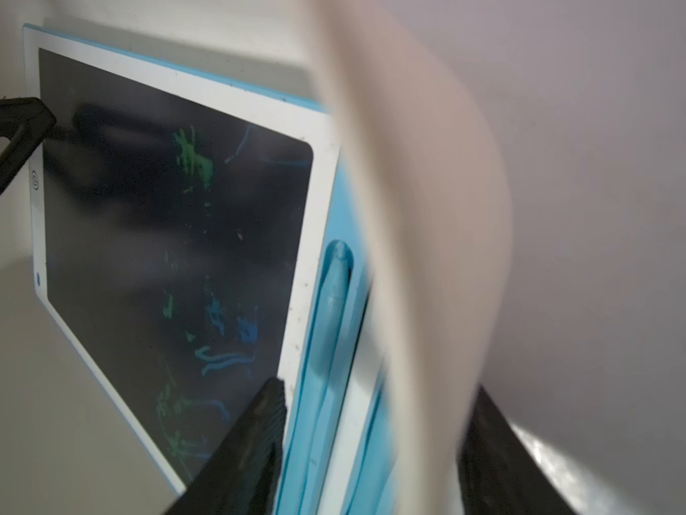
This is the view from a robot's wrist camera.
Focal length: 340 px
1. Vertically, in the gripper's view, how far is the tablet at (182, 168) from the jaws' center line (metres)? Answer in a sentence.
In the end effector frame, the vertical misalignment between the approach axis and the tablet is 0.043 metres up.
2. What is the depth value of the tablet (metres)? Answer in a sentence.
The photo places the tablet at a depth of 0.127 metres.
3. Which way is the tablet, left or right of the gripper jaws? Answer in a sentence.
Relative to my fingers, the tablet is on my left.
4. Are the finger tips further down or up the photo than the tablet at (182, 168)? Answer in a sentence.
In the photo, the finger tips appear further down.
